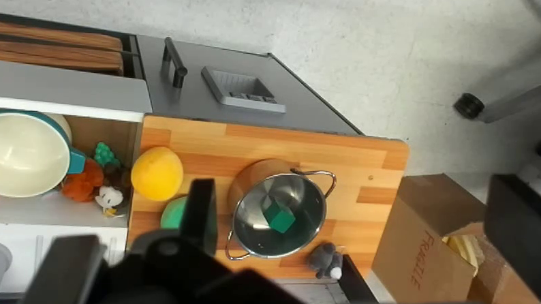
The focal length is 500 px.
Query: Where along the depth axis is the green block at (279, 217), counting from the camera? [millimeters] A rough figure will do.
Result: 717
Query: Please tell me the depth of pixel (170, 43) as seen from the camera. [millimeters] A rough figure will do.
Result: 889
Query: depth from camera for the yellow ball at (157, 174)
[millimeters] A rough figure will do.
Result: 595
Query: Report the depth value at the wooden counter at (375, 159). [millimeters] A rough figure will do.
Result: 751
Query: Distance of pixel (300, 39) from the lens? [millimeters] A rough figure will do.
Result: 1233
